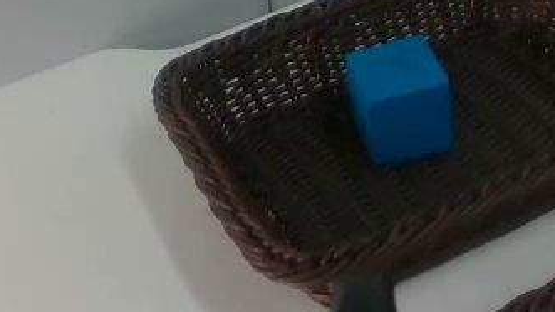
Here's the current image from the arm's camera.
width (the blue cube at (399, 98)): 5.5 cm
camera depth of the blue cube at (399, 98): 56.9 cm
